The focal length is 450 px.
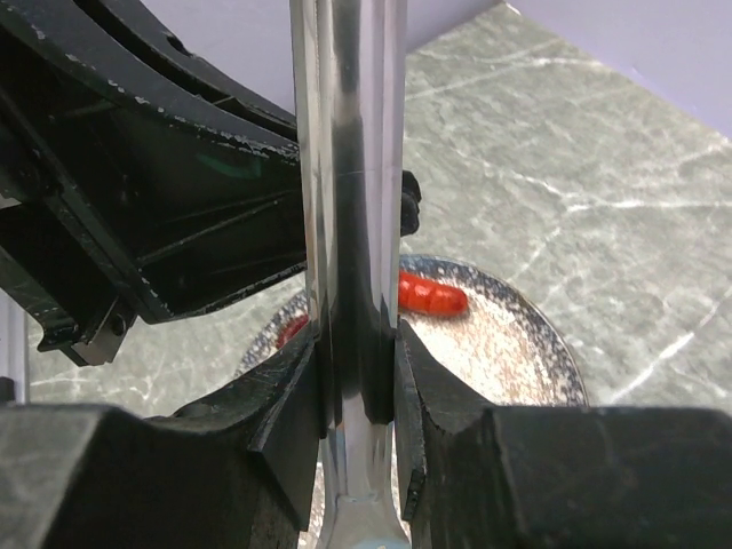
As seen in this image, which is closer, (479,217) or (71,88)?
(71,88)

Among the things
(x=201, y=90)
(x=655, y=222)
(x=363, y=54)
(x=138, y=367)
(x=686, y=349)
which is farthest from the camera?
(x=138, y=367)

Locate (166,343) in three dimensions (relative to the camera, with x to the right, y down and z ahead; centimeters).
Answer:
(-20.5, 7.1, 44.1)

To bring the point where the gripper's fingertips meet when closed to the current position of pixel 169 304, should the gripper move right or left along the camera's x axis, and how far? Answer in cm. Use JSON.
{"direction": "left", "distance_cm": 5.5}

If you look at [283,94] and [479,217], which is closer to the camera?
[479,217]

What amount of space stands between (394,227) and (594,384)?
0.283 meters

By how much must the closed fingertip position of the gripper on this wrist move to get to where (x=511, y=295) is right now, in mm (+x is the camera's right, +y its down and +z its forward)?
(115, 1, 211)

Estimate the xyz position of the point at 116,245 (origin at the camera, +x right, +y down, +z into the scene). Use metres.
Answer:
(-0.068, -0.007, 0.117)

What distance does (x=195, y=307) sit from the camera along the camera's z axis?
13.6 centimetres

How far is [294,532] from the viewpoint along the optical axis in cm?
9.1

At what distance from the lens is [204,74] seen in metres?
0.122

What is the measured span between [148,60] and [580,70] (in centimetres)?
51.1

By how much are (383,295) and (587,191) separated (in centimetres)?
36.6

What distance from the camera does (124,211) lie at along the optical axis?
119 millimetres

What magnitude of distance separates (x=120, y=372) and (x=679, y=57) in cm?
61.7

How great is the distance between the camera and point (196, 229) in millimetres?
128

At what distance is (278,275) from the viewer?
0.139 meters

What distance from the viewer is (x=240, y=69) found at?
0.535m

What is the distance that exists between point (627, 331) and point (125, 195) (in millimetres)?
350

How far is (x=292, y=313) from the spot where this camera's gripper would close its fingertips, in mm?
264

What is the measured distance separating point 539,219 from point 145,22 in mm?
364

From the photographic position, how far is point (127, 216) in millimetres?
120

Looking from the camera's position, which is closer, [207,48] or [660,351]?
[660,351]

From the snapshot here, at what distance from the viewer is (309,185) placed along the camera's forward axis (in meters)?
0.108

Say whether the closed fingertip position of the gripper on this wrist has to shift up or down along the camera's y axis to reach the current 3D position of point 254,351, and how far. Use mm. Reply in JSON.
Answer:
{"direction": "down", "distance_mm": 50}

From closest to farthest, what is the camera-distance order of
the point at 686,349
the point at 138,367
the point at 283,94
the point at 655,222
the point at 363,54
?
1. the point at 363,54
2. the point at 686,349
3. the point at 655,222
4. the point at 138,367
5. the point at 283,94

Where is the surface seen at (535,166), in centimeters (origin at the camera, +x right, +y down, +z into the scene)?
(16.0, -10.5, 44.5)
